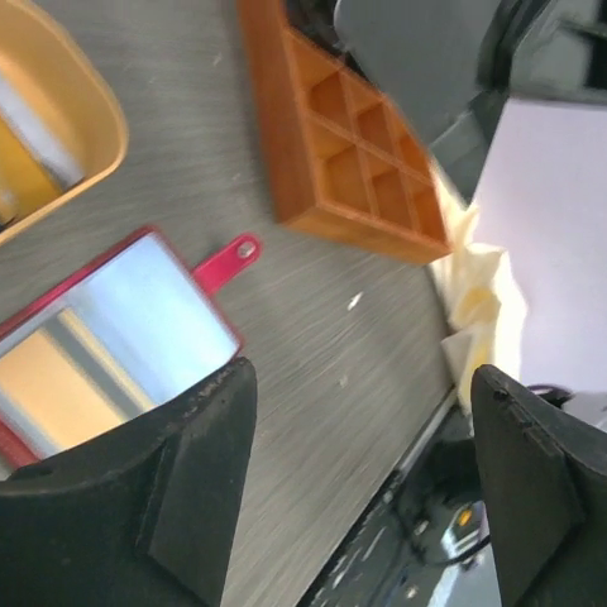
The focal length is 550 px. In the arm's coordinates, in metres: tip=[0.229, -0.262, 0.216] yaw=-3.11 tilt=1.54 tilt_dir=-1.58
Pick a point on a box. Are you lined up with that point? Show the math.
Box: pixel (29, 49)
Spot straight below the gripper: (4, 501)
Error right in the picture ≈ -0.089 m (as if seen from straight overhead; perspective puts the point's pixel right of the landing spot)
Error up in the picture ≈ 0.210 m
Picture right, in the arm's axes = (cos(yaw), sin(yaw)) = (cos(-3.11), sin(-3.11)) = (-1.000, -0.032)
Picture up, in the arm's axes = (-sin(yaw), cos(yaw)) = (0.032, -1.000)
Move = error right · picture right + error up · picture up = -0.089 · (-1.000, -0.032) + 0.210 · (0.032, -1.000) = (0.096, -0.207) m
Goal = tip + move = (0.229, -0.262) + (0.096, -0.207) = (0.325, -0.469) m
Distance to move = √(0.096² + (-0.207)²) = 0.228 m
Lined up (within 0.02 m)? 0.228 ≥ 0.02, so no
